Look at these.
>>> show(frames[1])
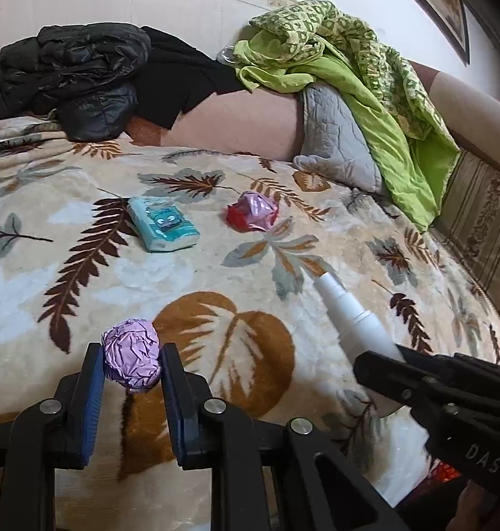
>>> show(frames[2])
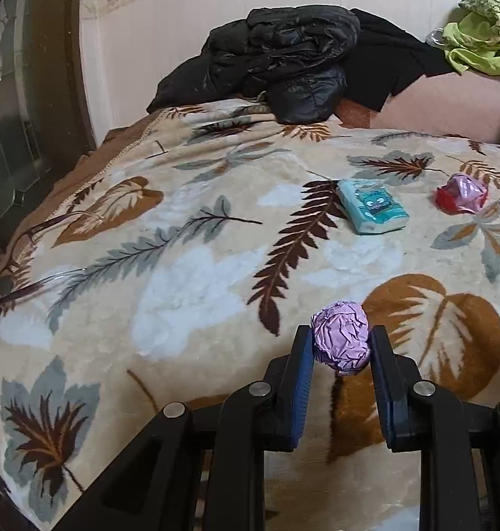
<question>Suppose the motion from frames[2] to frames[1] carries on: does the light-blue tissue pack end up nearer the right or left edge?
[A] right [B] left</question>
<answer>[B]</answer>
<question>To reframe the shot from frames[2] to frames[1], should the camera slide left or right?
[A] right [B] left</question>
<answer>[A]</answer>
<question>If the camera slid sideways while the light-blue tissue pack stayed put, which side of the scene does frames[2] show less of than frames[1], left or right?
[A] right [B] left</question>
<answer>[A]</answer>
